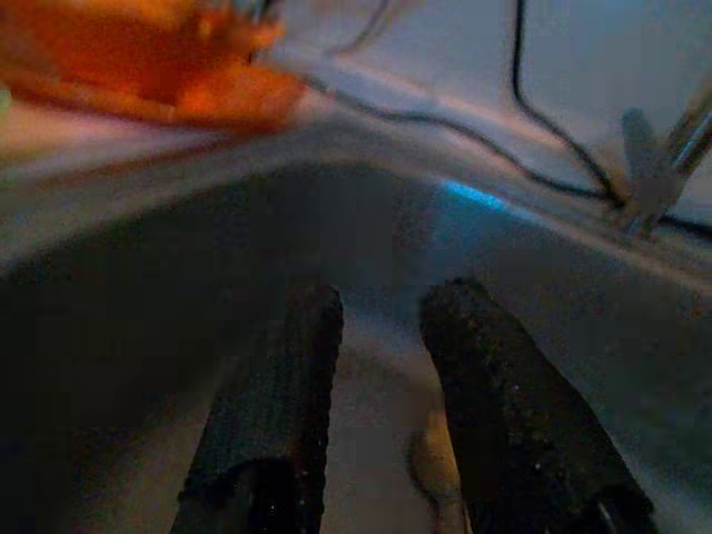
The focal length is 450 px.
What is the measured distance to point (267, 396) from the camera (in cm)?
6.5

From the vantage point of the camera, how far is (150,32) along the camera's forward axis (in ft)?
0.770

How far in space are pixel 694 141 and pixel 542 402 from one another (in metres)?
0.334

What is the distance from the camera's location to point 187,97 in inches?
11.80

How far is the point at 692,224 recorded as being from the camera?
0.358 meters

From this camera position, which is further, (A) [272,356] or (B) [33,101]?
(B) [33,101]

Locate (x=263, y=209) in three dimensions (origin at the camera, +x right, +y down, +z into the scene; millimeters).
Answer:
(-56, -31, 280)

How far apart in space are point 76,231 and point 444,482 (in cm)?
26.6

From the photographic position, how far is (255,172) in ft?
0.871

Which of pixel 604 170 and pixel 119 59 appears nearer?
pixel 119 59

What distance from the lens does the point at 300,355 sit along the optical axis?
2.86 inches

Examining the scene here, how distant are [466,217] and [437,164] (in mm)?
50

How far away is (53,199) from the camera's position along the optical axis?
0.182 meters

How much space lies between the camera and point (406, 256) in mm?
360

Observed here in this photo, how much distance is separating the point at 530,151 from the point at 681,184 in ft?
0.375

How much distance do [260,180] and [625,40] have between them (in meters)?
0.289

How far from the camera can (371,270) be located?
14.37 inches

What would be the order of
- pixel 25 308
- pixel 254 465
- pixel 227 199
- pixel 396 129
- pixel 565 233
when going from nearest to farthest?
pixel 254 465, pixel 25 308, pixel 227 199, pixel 565 233, pixel 396 129

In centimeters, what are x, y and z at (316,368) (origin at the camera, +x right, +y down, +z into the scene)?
(-0.6, 1.8, 7.3)

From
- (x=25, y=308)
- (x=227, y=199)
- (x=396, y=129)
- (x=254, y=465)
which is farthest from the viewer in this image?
(x=396, y=129)

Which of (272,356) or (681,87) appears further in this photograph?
(681,87)

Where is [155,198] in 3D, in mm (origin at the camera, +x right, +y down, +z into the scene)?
(-93, -28, 209)

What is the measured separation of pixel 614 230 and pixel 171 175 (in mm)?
302
